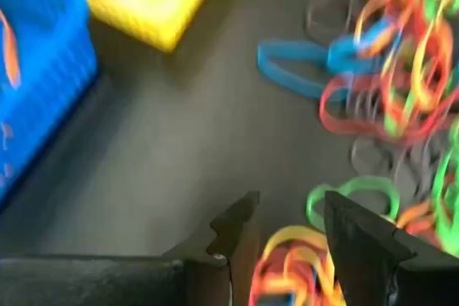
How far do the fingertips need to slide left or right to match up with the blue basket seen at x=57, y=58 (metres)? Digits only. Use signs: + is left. 0.113
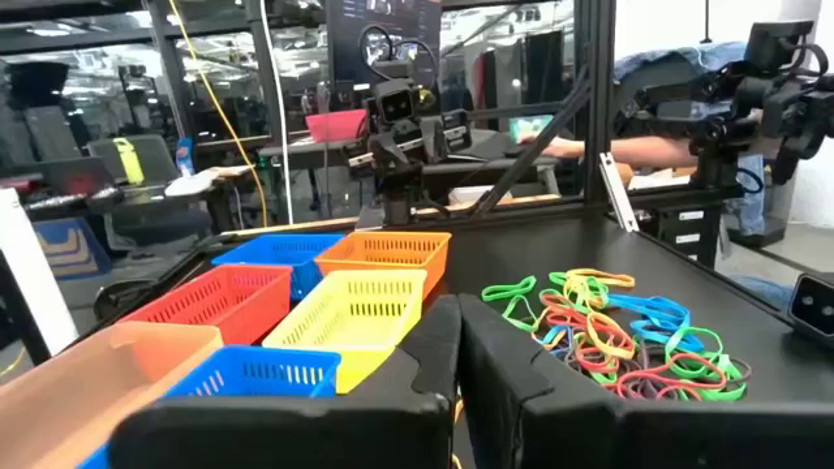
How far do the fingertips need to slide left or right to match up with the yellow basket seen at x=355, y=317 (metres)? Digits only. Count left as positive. 0.086
